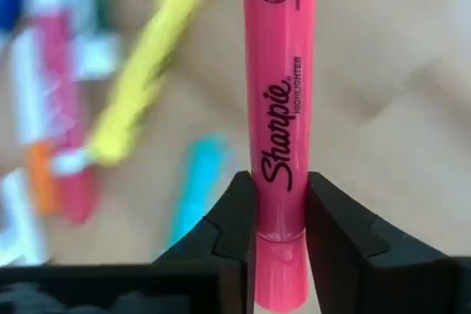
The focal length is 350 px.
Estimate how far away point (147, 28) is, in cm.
15.7
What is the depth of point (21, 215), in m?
0.18
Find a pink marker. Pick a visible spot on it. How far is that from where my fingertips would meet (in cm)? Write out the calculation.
Where the fingertips would meet: at (285, 192), depth ≈ 10.9 cm
Pink marker: at (277, 103), depth ≈ 8.5 cm
Ahead = object depth − fingertip depth = 8.5 − 10.9 = -2.4 cm
Right of the fingertips ≈ -0.4 cm
Down from the fingertips ≈ -2.6 cm
Distance = √(ahead² + right² + down²) = √((-2.4)² + (-0.4)² + (-2.6)²) = 3.6 cm
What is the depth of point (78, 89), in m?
0.16
